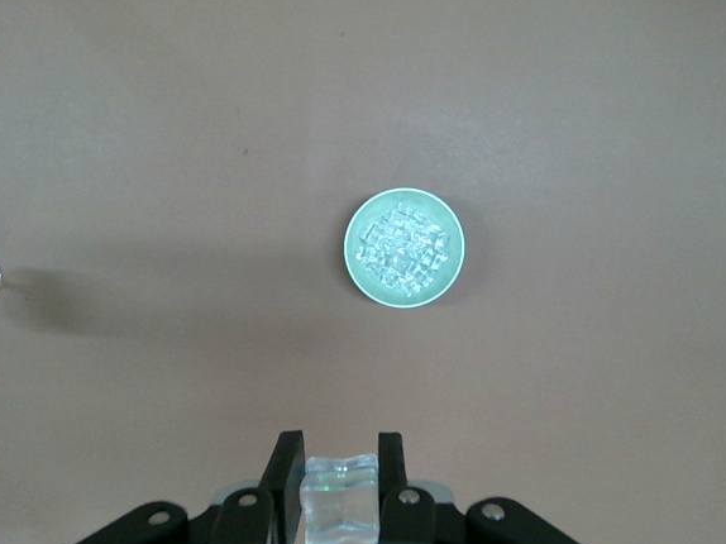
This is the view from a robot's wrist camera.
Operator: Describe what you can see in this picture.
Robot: A black gripper holds a clear, ice-like block at the bottom edge, while a small mint green bowl of clear cube-like pieces sits on a plain greyish-beige surface.
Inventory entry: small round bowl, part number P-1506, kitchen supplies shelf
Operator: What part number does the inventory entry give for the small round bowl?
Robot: The part number given is P-1506.
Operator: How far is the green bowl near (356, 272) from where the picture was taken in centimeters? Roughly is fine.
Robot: approx. 57 cm
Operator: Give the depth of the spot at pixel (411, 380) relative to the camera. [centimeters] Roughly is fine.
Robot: approx. 63 cm
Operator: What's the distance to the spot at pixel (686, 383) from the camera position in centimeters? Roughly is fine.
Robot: approx. 62 cm
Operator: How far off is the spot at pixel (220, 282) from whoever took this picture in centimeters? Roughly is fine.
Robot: approx. 62 cm
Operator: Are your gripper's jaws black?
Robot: Yes, they're black.
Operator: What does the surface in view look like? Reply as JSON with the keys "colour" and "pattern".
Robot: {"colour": "greyish beige", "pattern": "plain"}
